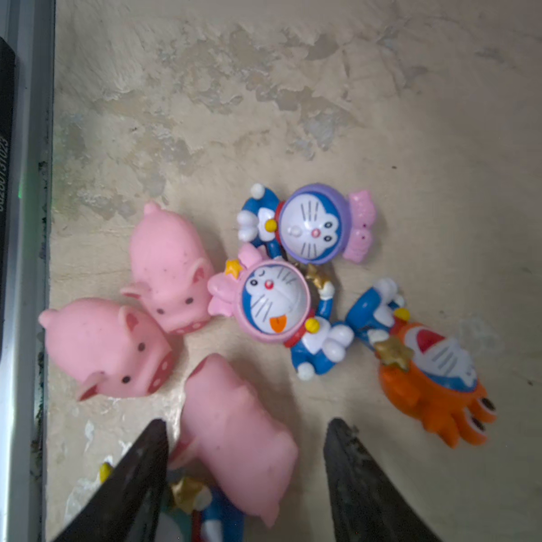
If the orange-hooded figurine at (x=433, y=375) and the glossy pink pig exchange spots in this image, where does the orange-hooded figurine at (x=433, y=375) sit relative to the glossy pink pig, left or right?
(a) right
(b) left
b
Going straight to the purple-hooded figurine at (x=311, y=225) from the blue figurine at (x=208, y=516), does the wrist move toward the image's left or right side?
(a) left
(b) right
b
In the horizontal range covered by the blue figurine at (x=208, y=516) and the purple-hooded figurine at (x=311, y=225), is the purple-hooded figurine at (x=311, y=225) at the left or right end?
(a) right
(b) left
a
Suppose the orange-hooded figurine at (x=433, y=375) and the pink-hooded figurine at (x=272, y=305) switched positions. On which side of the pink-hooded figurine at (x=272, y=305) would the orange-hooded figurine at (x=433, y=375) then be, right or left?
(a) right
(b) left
b
